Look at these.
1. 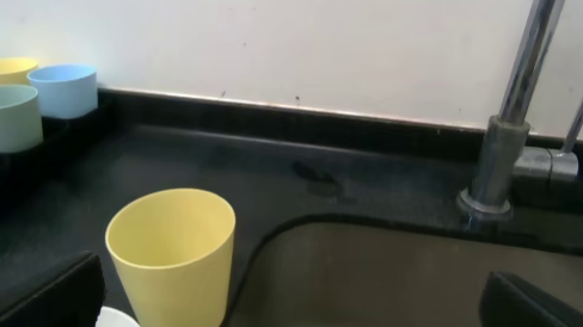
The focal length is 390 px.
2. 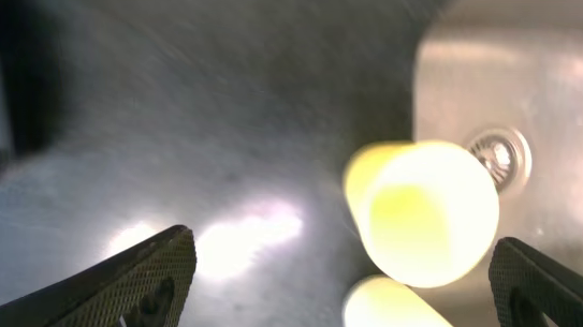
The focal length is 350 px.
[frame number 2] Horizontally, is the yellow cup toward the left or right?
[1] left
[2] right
[2]

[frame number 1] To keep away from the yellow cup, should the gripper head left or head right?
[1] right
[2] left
[1]

